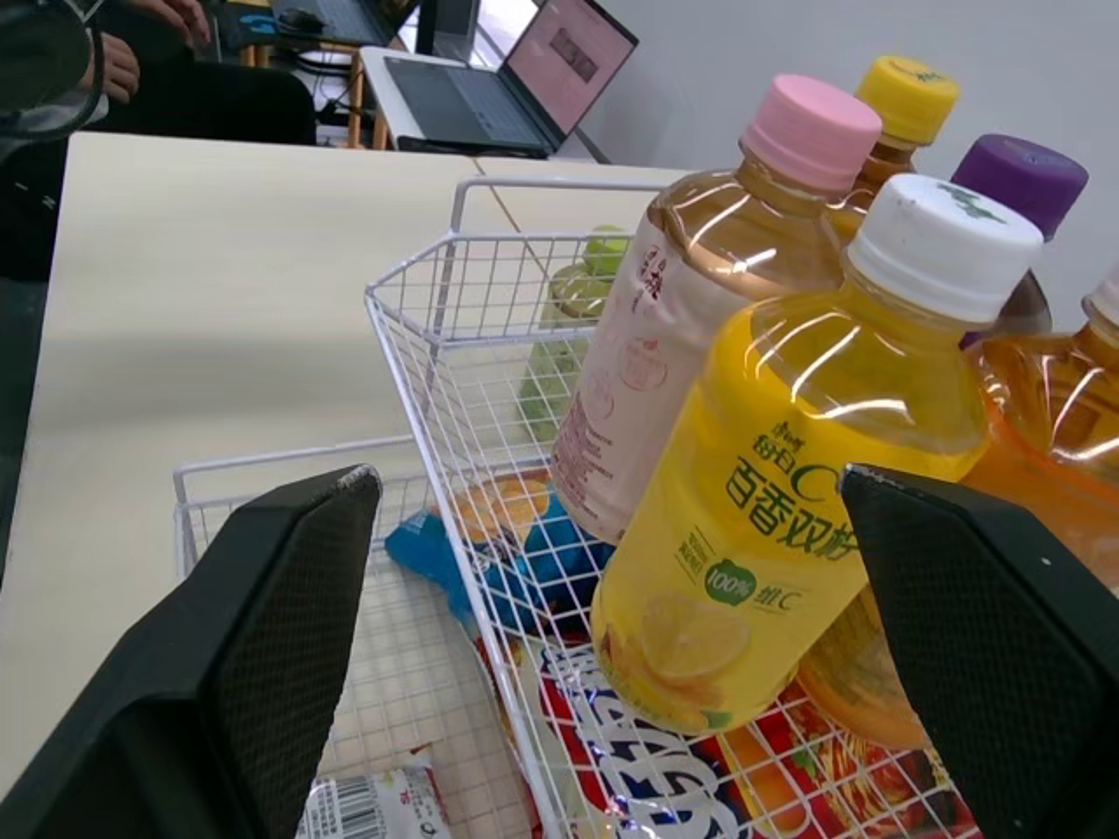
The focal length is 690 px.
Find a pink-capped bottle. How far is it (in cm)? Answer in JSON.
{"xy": [728, 240], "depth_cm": 19.0}
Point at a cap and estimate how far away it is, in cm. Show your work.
Location: (813, 131)
Endpoints: (762, 104), (864, 162)
Apparent size = sqrt((864 - 762)^2 + (162 - 104)^2) = 117 px
True size: about 3.1 cm
Distance from the camera = focal length * true size / apparent size = 690 * 3.1 / 117 = 18.3 cm
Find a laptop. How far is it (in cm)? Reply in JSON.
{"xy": [521, 109], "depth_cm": 129.2}
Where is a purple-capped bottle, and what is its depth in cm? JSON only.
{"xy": [1020, 173], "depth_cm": 19.0}
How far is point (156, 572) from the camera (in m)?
0.356
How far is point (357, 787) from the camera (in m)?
0.269
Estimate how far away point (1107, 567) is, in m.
0.168
